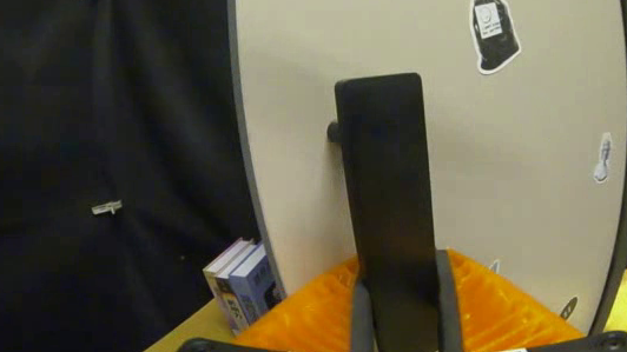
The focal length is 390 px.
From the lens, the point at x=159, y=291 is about 102.7 cm away.
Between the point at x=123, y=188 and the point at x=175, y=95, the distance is 34.5 cm.
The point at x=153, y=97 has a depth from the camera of 87.0 cm.
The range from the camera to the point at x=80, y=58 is 86.0 cm.
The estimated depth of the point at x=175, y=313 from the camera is 104.1 cm.
